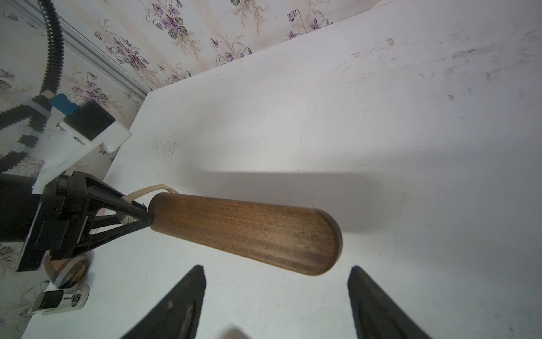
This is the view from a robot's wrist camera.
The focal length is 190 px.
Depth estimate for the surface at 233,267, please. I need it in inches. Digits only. 10.5
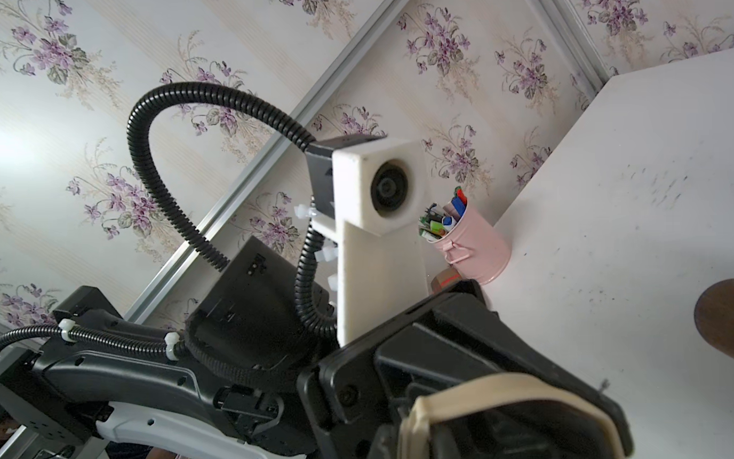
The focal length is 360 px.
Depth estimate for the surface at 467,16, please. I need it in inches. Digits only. 26.4
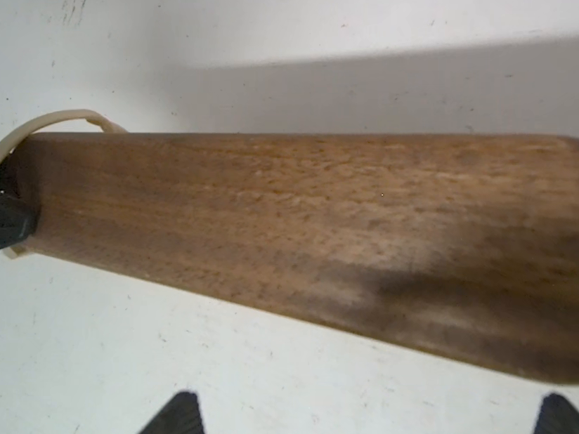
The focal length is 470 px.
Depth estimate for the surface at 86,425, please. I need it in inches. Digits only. 12.2
